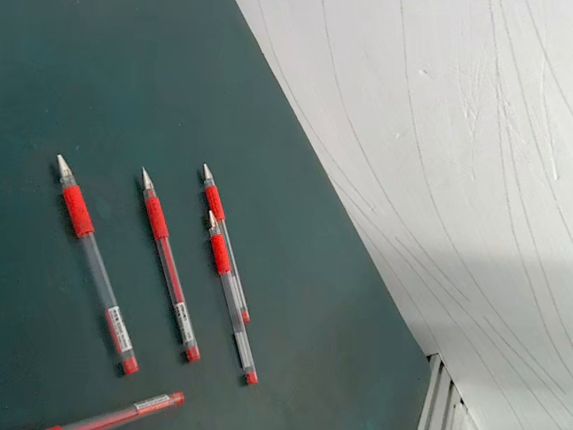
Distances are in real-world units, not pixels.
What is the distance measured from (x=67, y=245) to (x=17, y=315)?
0.174 feet

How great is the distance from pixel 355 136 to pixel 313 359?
34.0 cm

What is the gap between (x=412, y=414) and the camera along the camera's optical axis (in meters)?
0.55

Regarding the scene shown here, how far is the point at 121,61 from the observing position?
384 millimetres

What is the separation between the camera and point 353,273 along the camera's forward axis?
22.58 inches

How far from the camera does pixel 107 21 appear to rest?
1.284 feet

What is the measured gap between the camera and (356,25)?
2.111ft

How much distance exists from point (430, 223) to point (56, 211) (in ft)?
1.66

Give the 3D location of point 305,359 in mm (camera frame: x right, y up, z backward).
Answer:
(15, -121, -418)

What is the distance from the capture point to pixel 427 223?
65.7 cm

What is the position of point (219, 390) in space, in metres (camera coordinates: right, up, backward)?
(-0.048, -0.115, -0.318)

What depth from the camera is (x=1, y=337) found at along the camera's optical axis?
0.21 metres

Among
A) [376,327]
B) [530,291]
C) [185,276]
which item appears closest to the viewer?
[185,276]

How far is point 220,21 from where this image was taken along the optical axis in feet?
1.88

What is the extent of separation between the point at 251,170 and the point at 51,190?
0.23 metres

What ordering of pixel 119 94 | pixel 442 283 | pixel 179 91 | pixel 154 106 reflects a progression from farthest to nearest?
1. pixel 442 283
2. pixel 179 91
3. pixel 154 106
4. pixel 119 94

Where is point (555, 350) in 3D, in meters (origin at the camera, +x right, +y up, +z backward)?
(0.337, -0.162, -0.624)

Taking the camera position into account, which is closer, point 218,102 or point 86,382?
point 86,382

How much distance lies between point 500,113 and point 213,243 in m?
0.41

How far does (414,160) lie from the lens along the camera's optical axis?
2.123 ft

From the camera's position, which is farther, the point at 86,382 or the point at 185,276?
the point at 185,276

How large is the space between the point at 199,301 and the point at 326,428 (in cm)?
16.2

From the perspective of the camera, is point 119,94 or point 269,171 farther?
point 269,171
